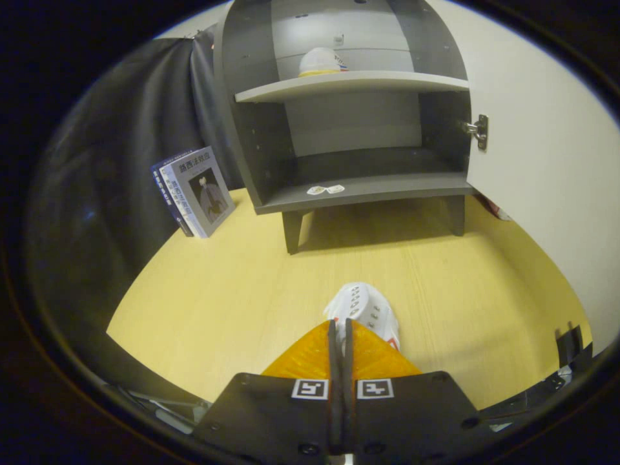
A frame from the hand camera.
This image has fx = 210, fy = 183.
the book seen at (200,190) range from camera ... 19.4 inches
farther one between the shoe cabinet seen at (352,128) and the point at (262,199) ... The shoe cabinet seen at (352,128)
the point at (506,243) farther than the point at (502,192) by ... 4.2 inches
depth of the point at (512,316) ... 6.7 inches
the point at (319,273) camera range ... 13.3 inches
